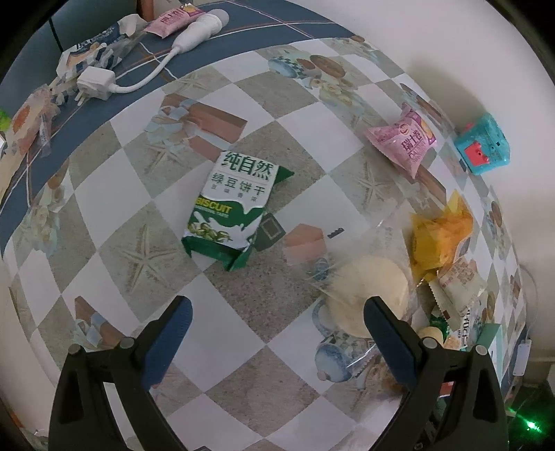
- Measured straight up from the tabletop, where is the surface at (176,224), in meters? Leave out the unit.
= 0.000
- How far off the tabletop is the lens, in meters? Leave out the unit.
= 0.145
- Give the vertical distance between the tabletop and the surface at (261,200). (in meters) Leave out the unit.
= 0.025
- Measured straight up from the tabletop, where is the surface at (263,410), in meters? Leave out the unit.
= 0.000
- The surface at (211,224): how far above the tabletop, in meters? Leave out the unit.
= 0.025
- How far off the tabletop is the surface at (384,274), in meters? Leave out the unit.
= 0.038
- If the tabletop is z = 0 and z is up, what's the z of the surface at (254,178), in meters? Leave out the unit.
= 0.024
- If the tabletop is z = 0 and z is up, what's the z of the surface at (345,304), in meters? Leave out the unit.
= 0.024
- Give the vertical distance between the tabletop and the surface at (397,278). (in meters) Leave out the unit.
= 0.039
